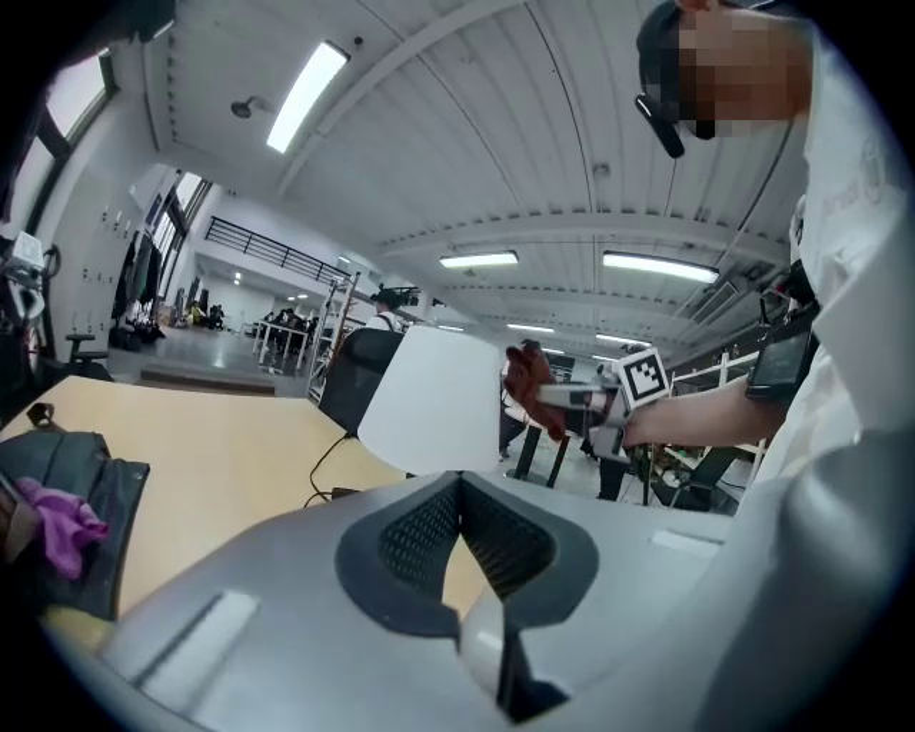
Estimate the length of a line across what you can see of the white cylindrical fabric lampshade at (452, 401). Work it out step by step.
True size ≈ 16.7 cm
Edges: (374, 398), (498, 404)
Size in pixels = √((498 - 374)² + (404 - 398)²) = 124 px
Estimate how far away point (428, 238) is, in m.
2.925
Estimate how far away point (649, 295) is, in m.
2.642
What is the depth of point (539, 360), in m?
0.304
